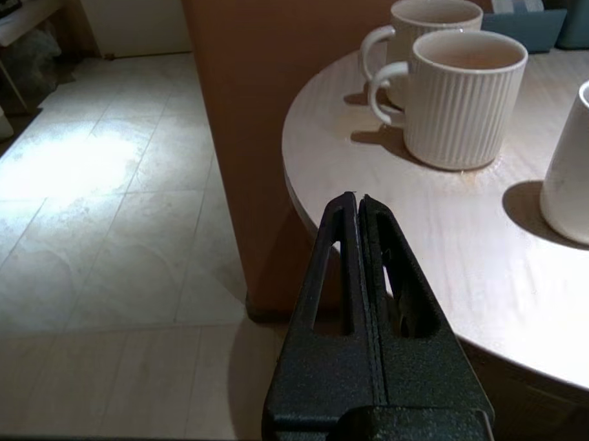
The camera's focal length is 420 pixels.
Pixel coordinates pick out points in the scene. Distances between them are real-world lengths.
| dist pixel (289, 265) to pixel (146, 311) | 454 mm. |
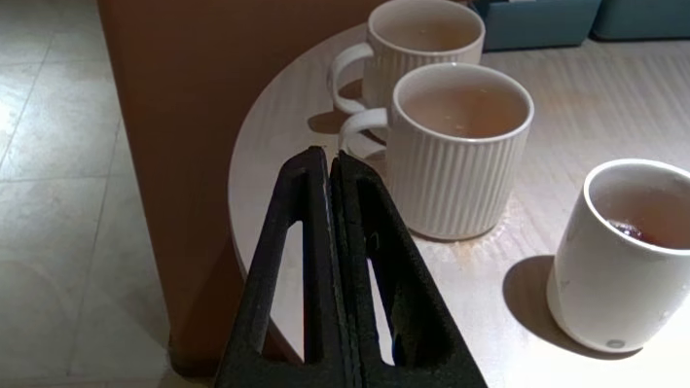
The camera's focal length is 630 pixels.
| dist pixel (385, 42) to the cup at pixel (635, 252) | 244 mm. |
